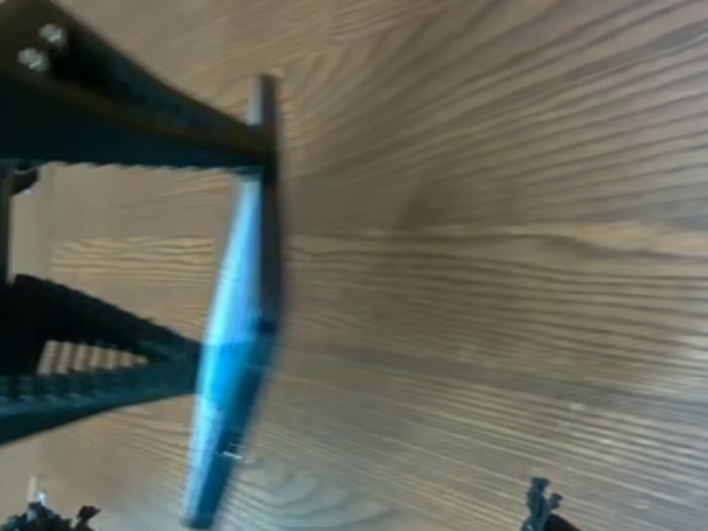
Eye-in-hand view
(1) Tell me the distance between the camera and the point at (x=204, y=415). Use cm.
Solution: about 14.6 cm
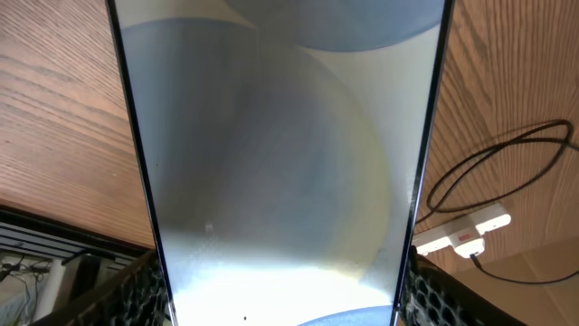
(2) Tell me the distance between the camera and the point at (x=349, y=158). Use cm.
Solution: about 7.5 cm
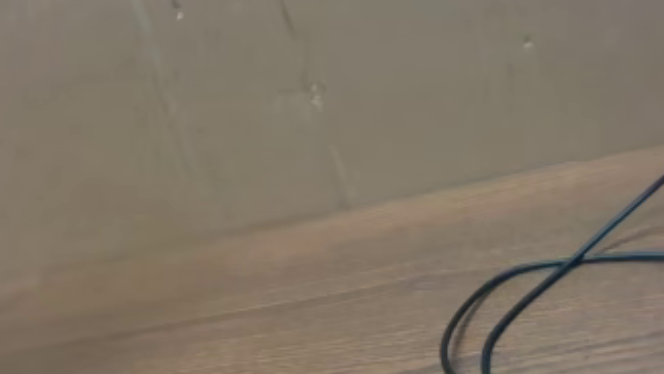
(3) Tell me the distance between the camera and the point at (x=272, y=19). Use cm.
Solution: about 60.9 cm
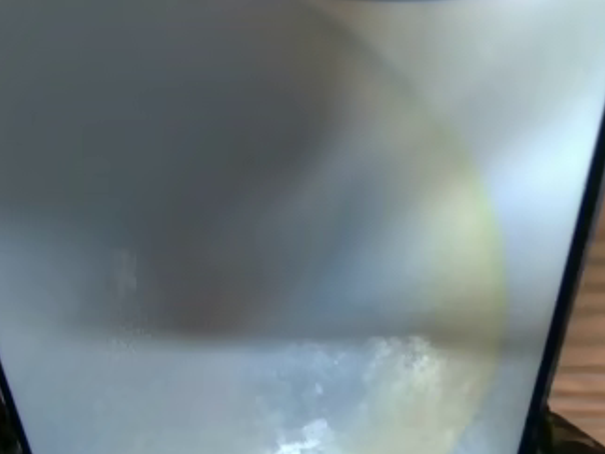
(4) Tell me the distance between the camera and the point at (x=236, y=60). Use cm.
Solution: about 6.5 cm
